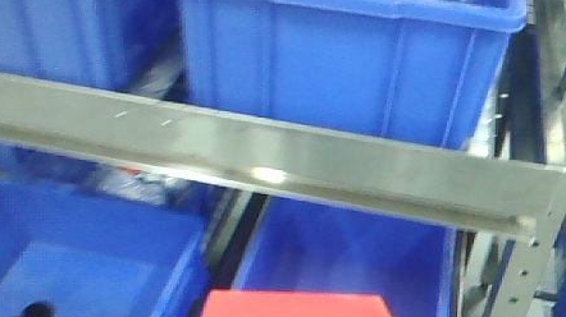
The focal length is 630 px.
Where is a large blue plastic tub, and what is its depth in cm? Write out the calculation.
Location: (383, 45)
Edge pixels: (186, 51), (503, 51)
Span in pixels = 503 - 186 = 317 px
True span ≈ 33.3 cm
Distance = focal length × true span / span in pixels = 630 × 33.3 / 317 = 66.2 cm
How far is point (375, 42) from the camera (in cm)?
64.3
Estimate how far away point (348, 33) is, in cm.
64.2
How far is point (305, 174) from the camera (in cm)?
73.2
